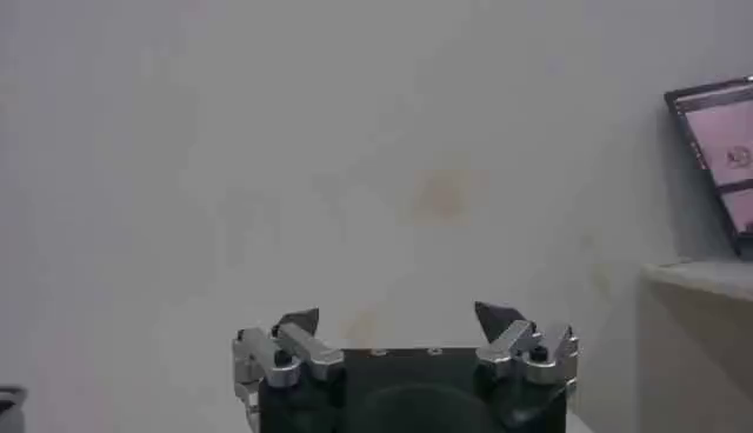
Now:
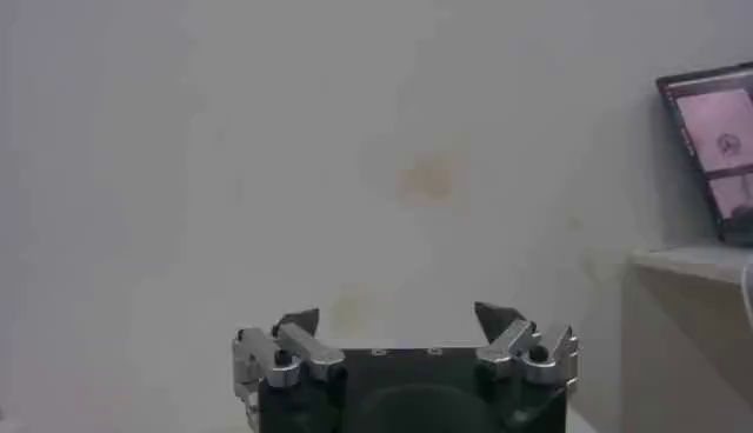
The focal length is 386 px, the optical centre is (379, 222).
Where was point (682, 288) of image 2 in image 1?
[696, 303]
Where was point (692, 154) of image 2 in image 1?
[704, 168]
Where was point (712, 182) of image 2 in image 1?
[725, 197]
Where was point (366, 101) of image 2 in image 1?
[376, 120]
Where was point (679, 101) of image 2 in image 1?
[688, 115]
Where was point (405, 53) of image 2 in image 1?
[414, 72]
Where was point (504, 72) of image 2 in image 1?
[512, 89]
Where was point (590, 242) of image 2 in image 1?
[601, 257]
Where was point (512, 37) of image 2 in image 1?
[520, 54]
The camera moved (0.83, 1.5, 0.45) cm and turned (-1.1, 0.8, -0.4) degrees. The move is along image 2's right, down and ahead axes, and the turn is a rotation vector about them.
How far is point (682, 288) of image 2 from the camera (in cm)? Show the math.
Same point in image 1: (696, 303)
Lens distortion: small
Without the rotation = (696, 303) rotated by (1.1, -0.8, 0.4) degrees = (685, 297)
Disparity in y = 297 − 288 = 9 px, too small to triangulate
Depth by eye ≈ 62.2 cm
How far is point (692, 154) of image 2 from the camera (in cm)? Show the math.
Same point in image 1: (704, 168)
Lens distortion: small
Without the rotation = (704, 168) rotated by (1.1, -0.8, 0.4) degrees = (696, 163)
Disparity in y = 163 − 154 = 9 px, too small to triangulate
Depth by eye ≈ 58.8 cm
